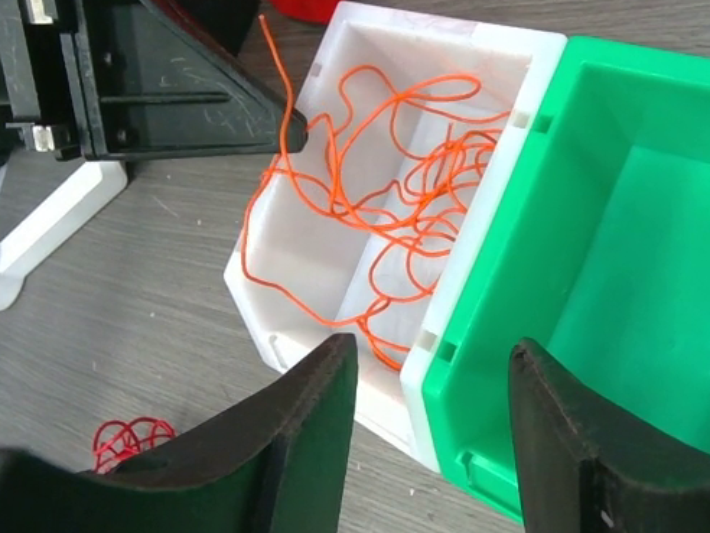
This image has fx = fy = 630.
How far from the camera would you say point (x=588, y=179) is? around 25.0 cm
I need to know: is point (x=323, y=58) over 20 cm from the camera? yes
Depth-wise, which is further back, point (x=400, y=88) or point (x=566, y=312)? point (x=400, y=88)
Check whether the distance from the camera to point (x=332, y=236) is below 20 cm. no
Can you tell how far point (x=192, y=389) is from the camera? around 41.8 cm
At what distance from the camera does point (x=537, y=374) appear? around 11.0 cm
